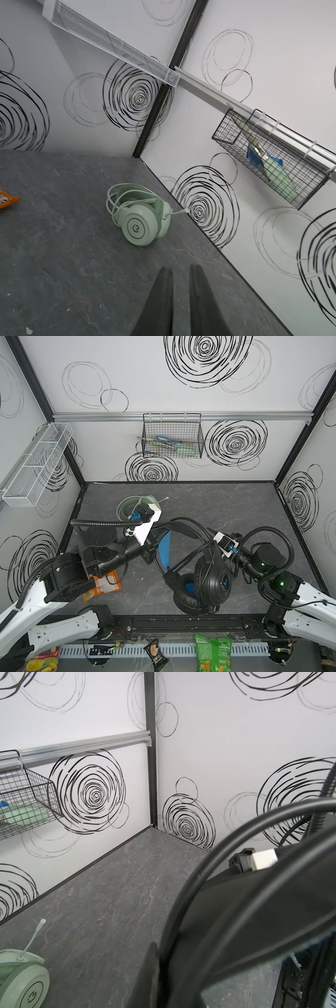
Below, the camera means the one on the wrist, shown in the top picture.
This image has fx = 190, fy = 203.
In this picture, the green headphones at (140, 224) are left of the gripper or right? -> left
Along the gripper's forward direction, how far do the fingertips have left to the green headphones at (140, 224) in inches? Number only. -> 11.7
